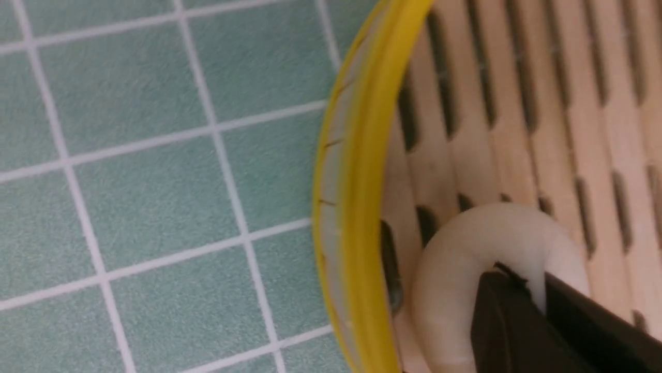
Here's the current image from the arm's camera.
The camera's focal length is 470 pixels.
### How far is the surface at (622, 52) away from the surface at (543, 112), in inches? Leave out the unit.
1.4

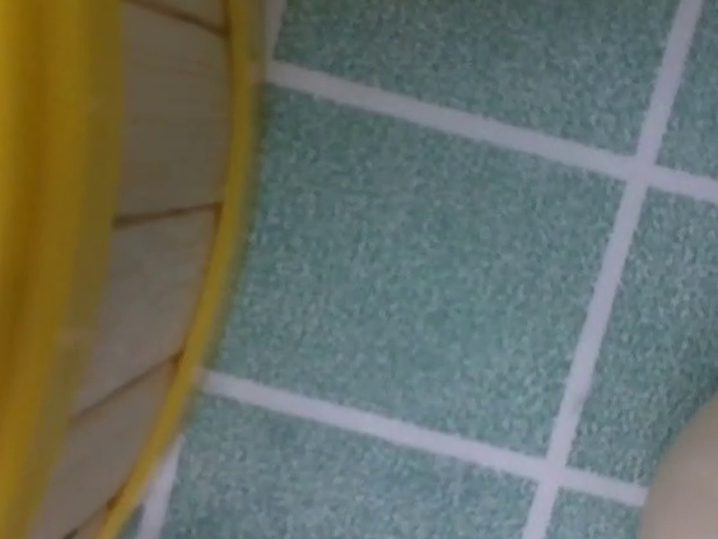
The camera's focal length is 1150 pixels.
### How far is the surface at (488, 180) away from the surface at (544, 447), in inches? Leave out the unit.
1.4

